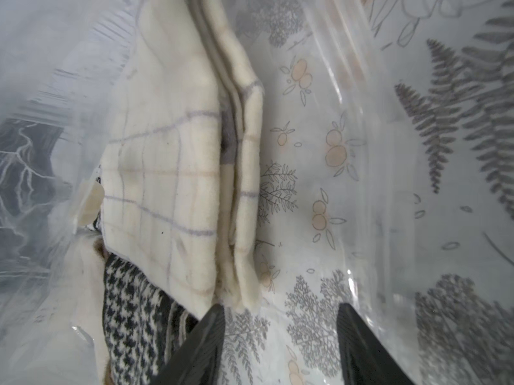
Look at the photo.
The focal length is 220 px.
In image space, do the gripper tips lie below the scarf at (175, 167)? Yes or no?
Yes.
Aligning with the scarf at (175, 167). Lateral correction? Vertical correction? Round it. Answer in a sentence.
Adjust 7 cm to the left and 4 cm up.
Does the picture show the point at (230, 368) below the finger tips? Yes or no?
Yes.
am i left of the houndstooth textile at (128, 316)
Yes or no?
no
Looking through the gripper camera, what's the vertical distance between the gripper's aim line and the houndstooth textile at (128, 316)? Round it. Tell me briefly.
Estimate: 14 cm down.
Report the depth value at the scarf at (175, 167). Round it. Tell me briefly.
Close to 14 cm.
